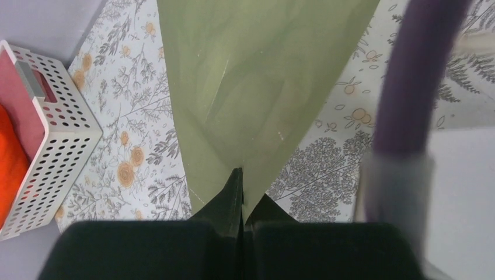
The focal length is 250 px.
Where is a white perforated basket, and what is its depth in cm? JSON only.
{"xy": [73, 130], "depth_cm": 36.5}
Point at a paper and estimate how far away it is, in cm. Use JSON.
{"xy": [258, 52], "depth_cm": 25.5}
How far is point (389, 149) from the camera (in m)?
0.212
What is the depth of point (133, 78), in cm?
36.9
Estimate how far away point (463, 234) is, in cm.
19.2
